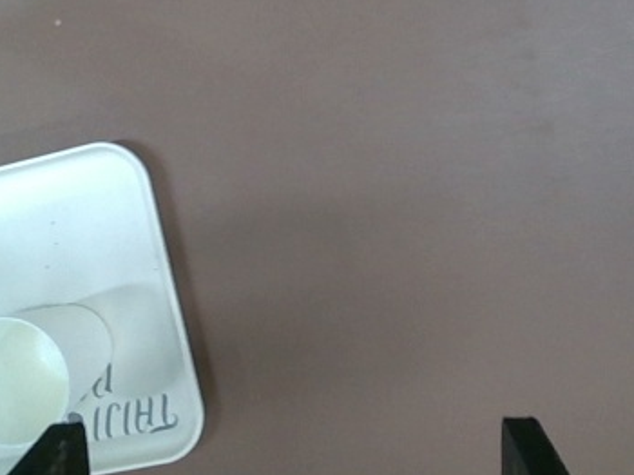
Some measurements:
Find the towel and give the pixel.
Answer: Can't see any towel.
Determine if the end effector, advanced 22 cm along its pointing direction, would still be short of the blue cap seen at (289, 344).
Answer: Blue cap not found.
